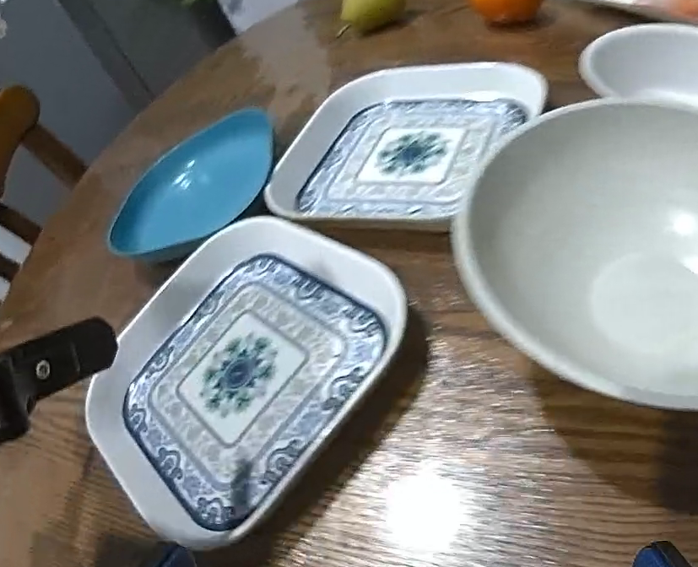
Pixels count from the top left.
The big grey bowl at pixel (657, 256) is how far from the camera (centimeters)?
19.2 cm
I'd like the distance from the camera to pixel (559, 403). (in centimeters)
17.8 cm
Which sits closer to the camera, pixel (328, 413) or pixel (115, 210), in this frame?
Pixel (328, 413)
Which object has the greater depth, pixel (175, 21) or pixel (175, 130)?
Pixel (175, 21)
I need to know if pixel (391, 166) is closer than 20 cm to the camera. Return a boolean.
False
